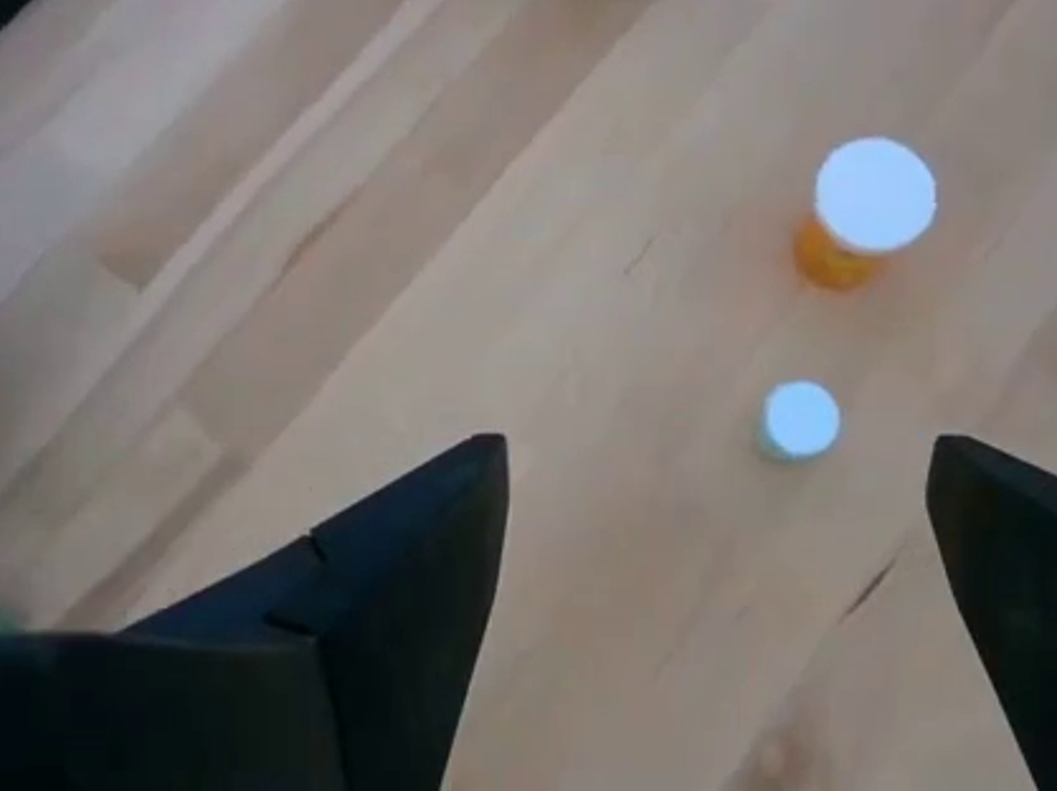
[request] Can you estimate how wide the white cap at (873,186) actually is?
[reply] 0.044 metres.
